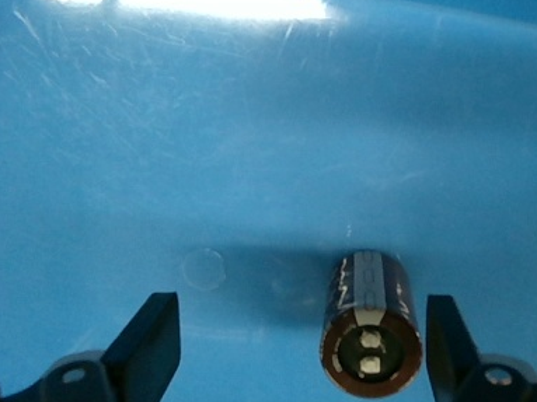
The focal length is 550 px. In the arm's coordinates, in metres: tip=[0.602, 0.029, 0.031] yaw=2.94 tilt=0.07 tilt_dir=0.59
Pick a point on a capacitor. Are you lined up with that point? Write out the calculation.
Capacitor: at (369, 349)
Spot straight below the gripper: (311, 287)
Offset right in the image ≈ 0.021 m
Offset up in the image ≈ 0.004 m
Image right, in the arm's axes = (cos(yaw), sin(yaw)) = (cos(2.94), sin(2.94)) = (-0.980, 0.200)
Image up, in the arm's axes = (-sin(yaw), cos(yaw)) = (-0.200, -0.980)
Move = offset right × image right + offset up × image up = 0.021 × (-0.980, 0.200) + 0.004 × (-0.200, -0.980) = (-0.021, 0.000) m
New position = tip + move = (0.602, 0.029) + (-0.021, 0.000) = (0.581, 0.029) m
Distance to move = √((-0.021)² + 0.000²) = 0.021 m
Lined up (within 0.02 m)? 0.021 ≥ 0.02, so no
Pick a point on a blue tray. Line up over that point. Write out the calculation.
Blue tray: at (195, 81)
Spot straight below the gripper: (311, 287)
Offset right in the image ≈ -0.037 m
Offset up in the image ≈ 0.076 m
Image right, in the arm's axes = (cos(yaw), sin(yaw)) = (cos(2.94), sin(2.94)) = (-0.980, 0.200)
Image up, in the arm's axes = (-sin(yaw), cos(yaw)) = (-0.200, -0.980)
Move = offset right × image right + offset up × image up = -0.037 × (-0.980, 0.200) + 0.076 × (-0.200, -0.980) = (0.021, -0.082) m
New position = tip + move = (0.602, 0.029) + (0.021, -0.082) = (0.623, -0.053) m
Distance to move = √(0.021² + (-0.082)²) = 0.085 m
Lined up already (within 0.02 m)? 0.085 ≥ 0.02, so no
